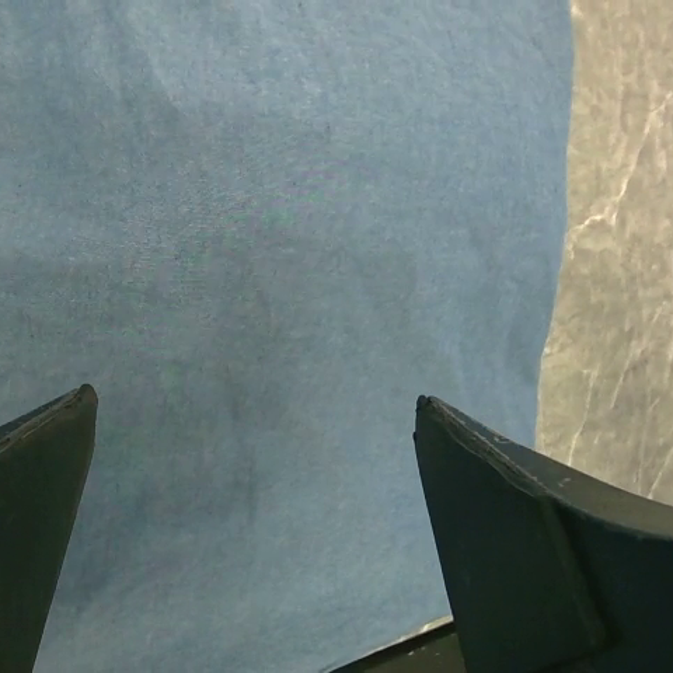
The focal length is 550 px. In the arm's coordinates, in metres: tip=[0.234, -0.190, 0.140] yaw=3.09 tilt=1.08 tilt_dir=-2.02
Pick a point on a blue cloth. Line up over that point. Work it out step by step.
Blue cloth: pixel (271, 220)
Going straight down, the gripper lands at: (141, 395)
Gap right in the picture: about 0.028 m
Gap up in the picture: about 0.064 m
Picture right, in the arm's axes = (cos(yaw), sin(yaw)) = (cos(3.09), sin(3.09)) = (-0.999, 0.052)
Picture up, in the arm's axes = (-sin(yaw), cos(yaw)) = (-0.052, -0.999)
Move = gap right * picture right + gap up * picture up = 0.028 * (-0.999, 0.052) + 0.064 * (-0.052, -0.999) = (-0.031, -0.062) m
Goal = tip + move = (0.234, -0.190) + (-0.031, -0.062) = (0.203, -0.252) m
Distance to move = sqrt((-0.031)^2 + (-0.062)^2) = 0.069 m
Already lined up (within 0.02 m)? 0.069 >= 0.02, so no
